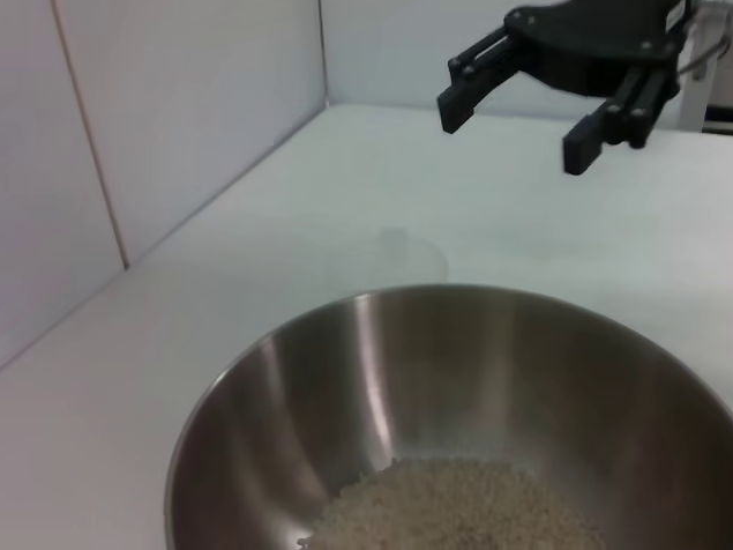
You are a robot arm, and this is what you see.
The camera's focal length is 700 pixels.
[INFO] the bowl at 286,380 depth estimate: 13.4 inches.
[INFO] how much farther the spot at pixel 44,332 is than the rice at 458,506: 5.6 inches.
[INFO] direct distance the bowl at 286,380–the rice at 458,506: 4.2 inches.
